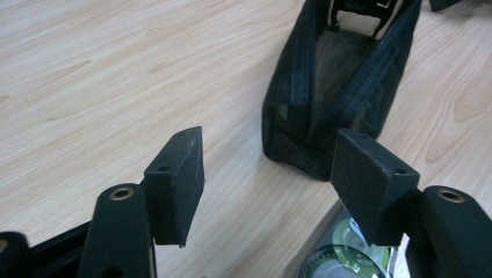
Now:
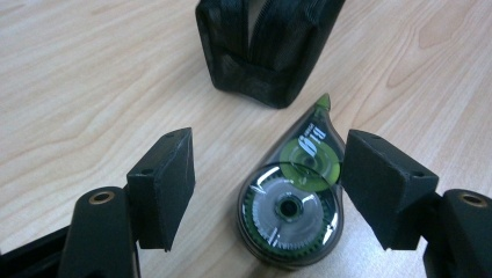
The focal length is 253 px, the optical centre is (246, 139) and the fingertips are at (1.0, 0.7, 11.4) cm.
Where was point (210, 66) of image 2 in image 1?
[265, 139]
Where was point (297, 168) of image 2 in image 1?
[350, 252]
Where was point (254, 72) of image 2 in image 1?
[305, 151]
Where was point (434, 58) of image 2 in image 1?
[471, 132]
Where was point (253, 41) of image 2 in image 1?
[314, 133]
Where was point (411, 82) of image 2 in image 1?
[449, 158]
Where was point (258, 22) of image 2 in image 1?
[321, 120]
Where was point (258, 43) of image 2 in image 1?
[318, 135]
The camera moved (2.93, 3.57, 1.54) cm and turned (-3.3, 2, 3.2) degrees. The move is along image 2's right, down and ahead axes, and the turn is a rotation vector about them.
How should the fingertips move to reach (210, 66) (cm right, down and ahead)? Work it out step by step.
Match in image 1: (265, 139)
Lens distortion: small
Without the rotation = (265, 139) rotated by (3.3, -2, -3.2) degrees = (256, 124)
Parallax in y = 124 - 66 = 58 px
Pixels from centre = 124 - 139 = -15 px
Depth = (focal length * move down - pixels from centre * move ahead) / parallax = (253 * 3.57 - (-15) * 1.54) / 58 = (903.21 - (-23.1)) / 58 = 926.31 / 58 = 16.0 cm
Right of the camera = (x - centre x) * depth / focal length = (210 - 246) * 16.0 / 253 = -2.3 cm
Down from the camera = (y - centre y) * depth / focal length = (66 - 139) * 16.0 / 253 = -4.6 cm
Offset = (right, down, depth) - fingertips = (-2.3, -4.6, 16.0) - (1.0, 0.7, 11.4) = (-3.3, -5.3, 4.6) cm
Between the fingers? no
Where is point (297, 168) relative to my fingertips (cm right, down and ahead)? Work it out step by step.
Match in image 1: (350, 252)
Lens distortion: small
Without the rotation = (350, 252) rotated by (3.3, -2, -3.2) degrees = (343, 228)
Parallax in y = 228 - 168 = 60 px
Pixels from centre = 228 - 139 = 89 px
Depth = (focal length * move down - pixels from centre * move ahead) / parallax = (253 * 3.57 - 89 * 1.54) / 60 = (903.21 - 137.06) / 60 = 766.15 / 60 = 12.8 cm
Right of the camera = (x - centre x) * depth / focal length = (297 - 246) * 12.8 / 253 = 2.6 cm
Down from the camera = (y - centre y) * depth / focal length = (168 - 139) * 12.8 / 253 = 1.5 cm
Offset = (right, down, depth) - fingertips = (2.6, 1.5, 12.8) - (1.0, 0.7, 11.4) = (1.6, 0.8, 1.4) cm
Between the fingers? maybe
